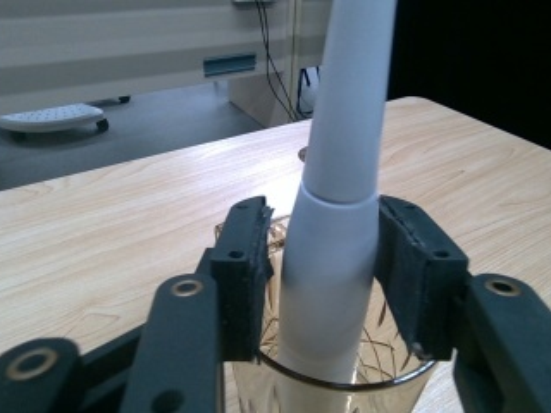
In the actual world, the surface at (x=7, y=245) is how far from the surface at (x=205, y=100)?
A) 634 mm
B) 1059 mm
C) 1768 mm
=> C)
whether the toothbrush handle at pixel (x=341, y=172) is farther from the viewer than the surface at (x=64, y=35)
A) No
B) Yes
=> A)
Distance of the surface at (x=80, y=233) from the lens?
A) 290 mm
B) 572 mm
C) 206 mm
D) 407 mm
=> A)
